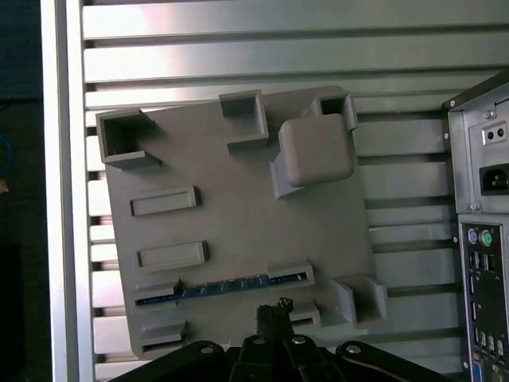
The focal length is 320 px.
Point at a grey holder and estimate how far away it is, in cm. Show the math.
Location: (361, 296)
Endpoints: (337, 305), (387, 298)
Size in pixels = √((387 − 337)² + (305 − 298)²) = 50 px
Real size ≈ 4.0 cm
Depth = focal length × real size / size in pixels = 320 × 4.0 / 50 = 25.6 cm
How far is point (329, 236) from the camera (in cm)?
27.3
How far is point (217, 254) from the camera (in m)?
0.269
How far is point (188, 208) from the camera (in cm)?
26.9
